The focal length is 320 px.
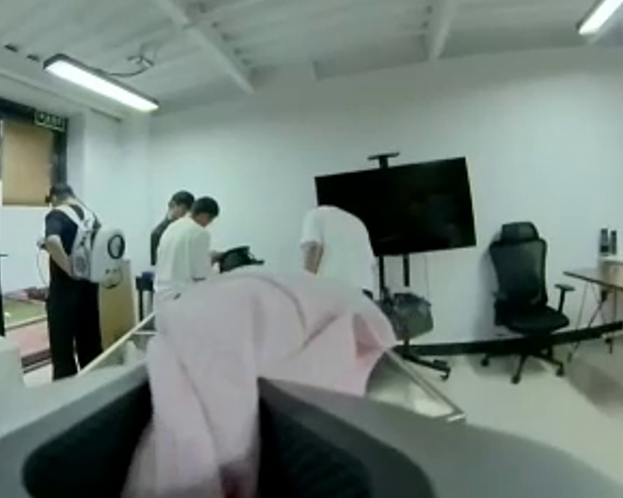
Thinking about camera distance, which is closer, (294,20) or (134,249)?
(294,20)

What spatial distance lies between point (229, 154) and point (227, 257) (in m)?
1.561

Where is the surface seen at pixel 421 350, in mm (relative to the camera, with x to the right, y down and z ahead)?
(1044, 941, 3134)

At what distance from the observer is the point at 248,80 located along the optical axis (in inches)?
117.64

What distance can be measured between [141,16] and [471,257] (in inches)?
134.22

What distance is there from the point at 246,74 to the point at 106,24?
145.8 centimetres

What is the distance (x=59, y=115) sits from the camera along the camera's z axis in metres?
2.561

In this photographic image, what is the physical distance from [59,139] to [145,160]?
103.0cm

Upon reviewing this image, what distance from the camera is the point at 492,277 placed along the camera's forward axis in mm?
3019

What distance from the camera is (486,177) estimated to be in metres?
2.966

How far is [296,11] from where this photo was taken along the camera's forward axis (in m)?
2.176

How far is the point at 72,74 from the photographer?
5.363 ft

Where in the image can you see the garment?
[212, 369]

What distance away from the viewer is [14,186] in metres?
2.132

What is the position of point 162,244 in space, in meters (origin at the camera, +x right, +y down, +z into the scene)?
(-0.910, -0.011, 1.876)

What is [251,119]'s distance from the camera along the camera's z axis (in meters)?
3.187

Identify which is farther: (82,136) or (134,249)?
(134,249)

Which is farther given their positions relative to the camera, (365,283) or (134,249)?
(134,249)
